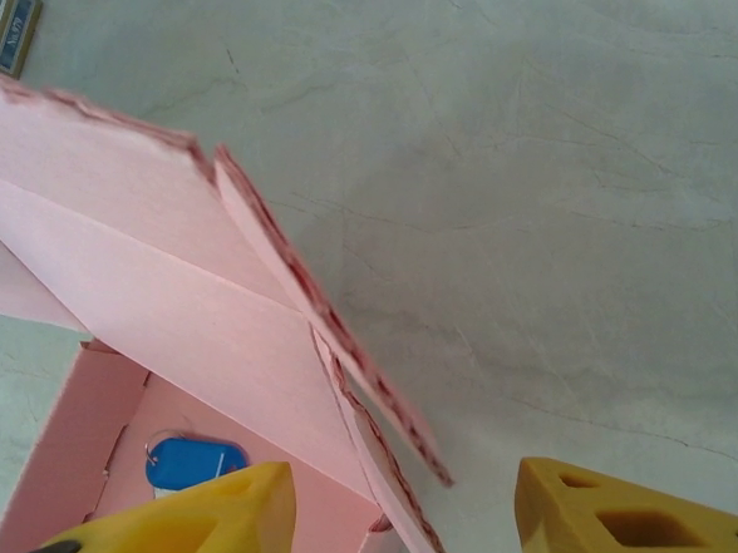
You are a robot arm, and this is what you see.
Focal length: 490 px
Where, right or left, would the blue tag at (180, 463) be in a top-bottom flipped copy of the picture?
left

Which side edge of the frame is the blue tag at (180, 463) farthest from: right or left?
right

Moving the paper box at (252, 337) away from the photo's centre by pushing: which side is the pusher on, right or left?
right

